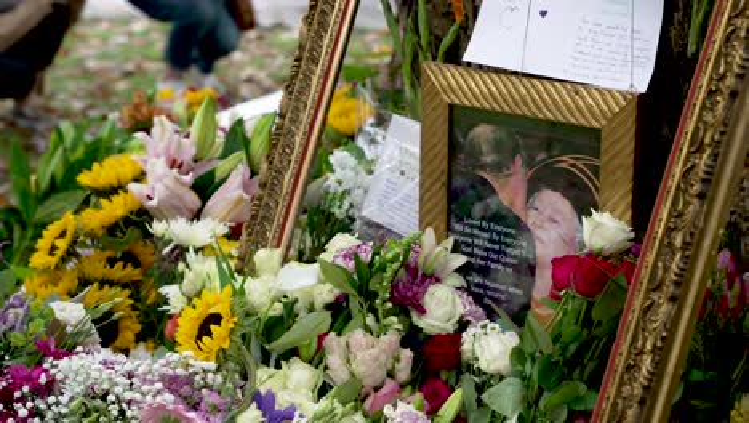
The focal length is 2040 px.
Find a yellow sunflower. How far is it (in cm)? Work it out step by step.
Position in the image: (207, 324)
Edges: (192, 351), (228, 286)
Span in pixels = √((228 - 192)² + (351 - 286)²) = 74 px
True span ≈ 7.7 cm
Depth = focal length × true span / span in pixels = 2040 × 7.7 / 74 = 212.3 cm
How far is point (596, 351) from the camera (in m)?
1.941
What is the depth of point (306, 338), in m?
2.065
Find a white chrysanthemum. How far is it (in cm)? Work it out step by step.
Position in the image: (189, 231)
Edges: (151, 229), (228, 231)
Span in pixels = √((228 - 151)² + (231 - 229)²) = 77 px
True span ≈ 8.9 cm
Depth = focal length × true span / span in pixels = 2040 × 8.9 / 77 = 235.8 cm
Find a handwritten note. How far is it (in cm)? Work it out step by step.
Position in the image: (397, 180)
Edges: (391, 229), (404, 117)
Span in pixels = √((404 - 391)² + (229 - 117)²) = 113 px
True span ≈ 12.8 cm
Depth = focal length × true span / span in pixels = 2040 × 12.8 / 113 = 231.1 cm
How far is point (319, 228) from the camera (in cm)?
237.7
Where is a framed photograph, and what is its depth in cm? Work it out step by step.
Position in the image: (519, 175)
Edges: (503, 310), (535, 79)
Span in pixels = √((535 - 503)² + (310 - 79)²) = 233 px
True span ≈ 23.9 cm
Depth = focal length × true span / span in pixels = 2040 × 23.9 / 233 = 209.3 cm
